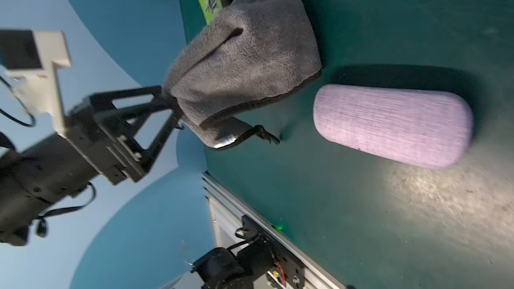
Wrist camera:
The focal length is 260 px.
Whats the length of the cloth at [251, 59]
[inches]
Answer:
6.6
